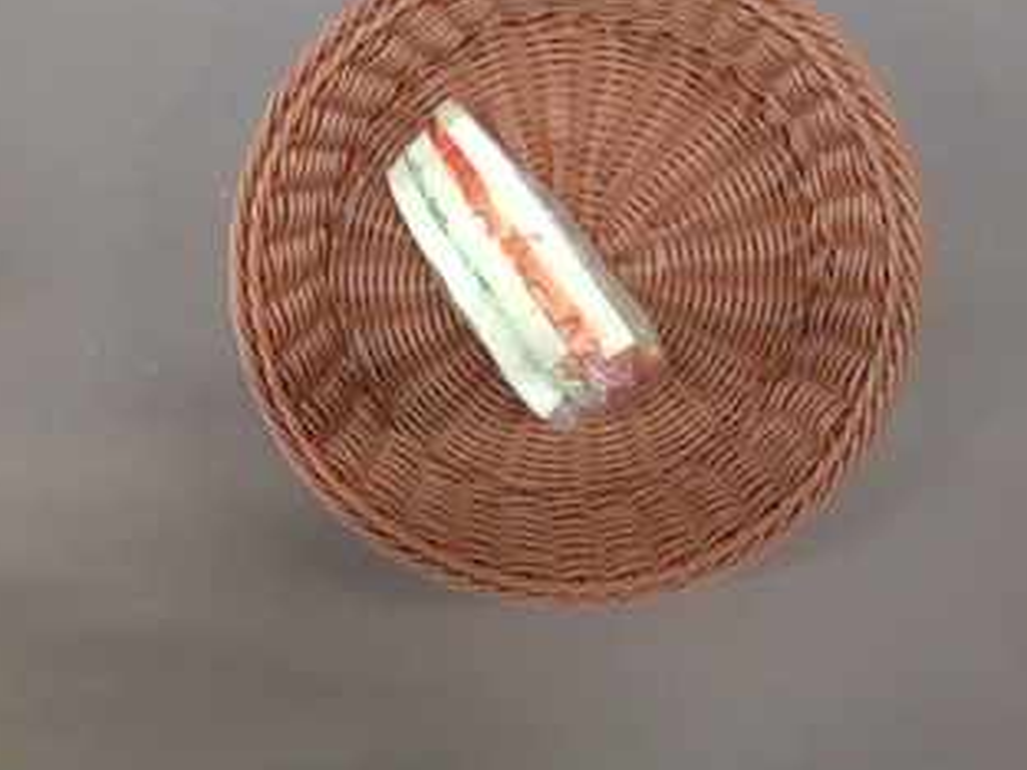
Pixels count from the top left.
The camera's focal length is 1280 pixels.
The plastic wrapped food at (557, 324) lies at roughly 19 inches from the camera.
